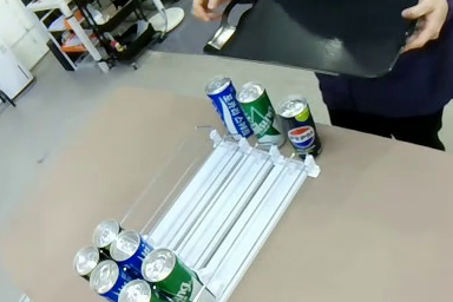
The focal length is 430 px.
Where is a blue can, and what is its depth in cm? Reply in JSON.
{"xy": [220, 90], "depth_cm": 76.2}
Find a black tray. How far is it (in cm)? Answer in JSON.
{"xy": [320, 8], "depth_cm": 71.5}
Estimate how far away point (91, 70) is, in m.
3.147
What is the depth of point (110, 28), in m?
2.697
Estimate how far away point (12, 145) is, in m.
2.951
